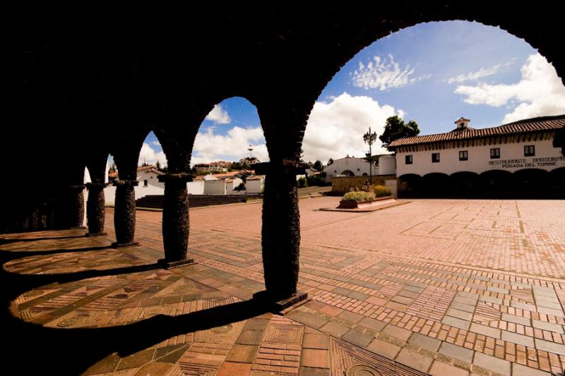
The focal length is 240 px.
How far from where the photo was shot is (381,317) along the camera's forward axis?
337 cm

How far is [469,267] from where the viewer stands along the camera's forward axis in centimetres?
534

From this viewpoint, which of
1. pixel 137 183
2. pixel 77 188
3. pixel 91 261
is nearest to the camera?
pixel 91 261

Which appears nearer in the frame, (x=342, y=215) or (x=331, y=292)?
(x=331, y=292)

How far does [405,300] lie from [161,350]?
350 cm

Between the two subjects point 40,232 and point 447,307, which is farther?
point 40,232

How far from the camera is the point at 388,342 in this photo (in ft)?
9.30

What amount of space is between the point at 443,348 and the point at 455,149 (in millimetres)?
30814

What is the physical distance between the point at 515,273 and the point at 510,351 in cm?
314

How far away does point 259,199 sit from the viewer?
2802 centimetres

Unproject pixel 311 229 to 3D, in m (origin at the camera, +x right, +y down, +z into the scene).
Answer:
(1.20, 1.75, 10.25)

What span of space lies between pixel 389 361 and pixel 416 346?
0.47 metres

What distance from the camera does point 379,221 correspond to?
11.8m

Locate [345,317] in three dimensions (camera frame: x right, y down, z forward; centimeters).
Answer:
(88, 180, 340)

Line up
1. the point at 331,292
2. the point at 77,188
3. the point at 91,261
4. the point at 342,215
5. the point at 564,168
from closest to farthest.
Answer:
the point at 331,292 < the point at 91,261 < the point at 77,188 < the point at 342,215 < the point at 564,168

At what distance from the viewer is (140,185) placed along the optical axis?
108 ft

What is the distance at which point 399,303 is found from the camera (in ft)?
12.4

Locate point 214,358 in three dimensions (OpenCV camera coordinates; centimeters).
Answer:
(-73, 184, 263)

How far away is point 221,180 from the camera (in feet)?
135

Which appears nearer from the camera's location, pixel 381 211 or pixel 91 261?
pixel 91 261

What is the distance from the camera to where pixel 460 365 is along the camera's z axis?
2.45 m

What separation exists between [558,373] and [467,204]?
20.4 m

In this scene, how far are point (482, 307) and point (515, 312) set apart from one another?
38cm
